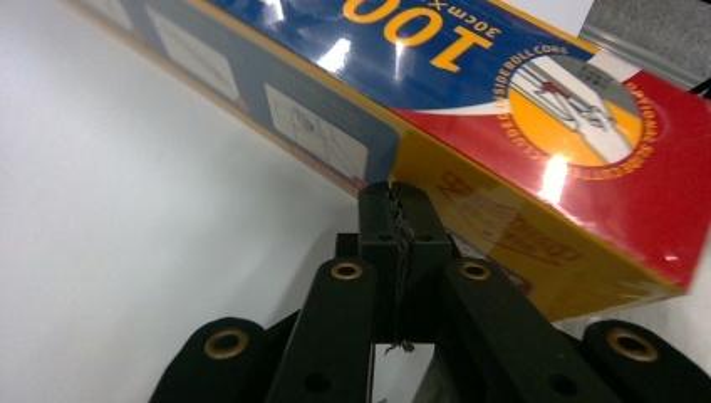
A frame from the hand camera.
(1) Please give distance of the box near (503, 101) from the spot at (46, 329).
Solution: 17.6cm
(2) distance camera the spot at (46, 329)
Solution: 13.5cm
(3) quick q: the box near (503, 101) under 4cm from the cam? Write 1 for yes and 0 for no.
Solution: 0
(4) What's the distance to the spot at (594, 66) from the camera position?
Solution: 11.6cm
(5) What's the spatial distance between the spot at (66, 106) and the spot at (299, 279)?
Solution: 14.5cm
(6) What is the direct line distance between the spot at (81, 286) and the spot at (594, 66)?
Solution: 20.2cm
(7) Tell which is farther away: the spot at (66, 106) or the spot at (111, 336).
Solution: the spot at (66, 106)
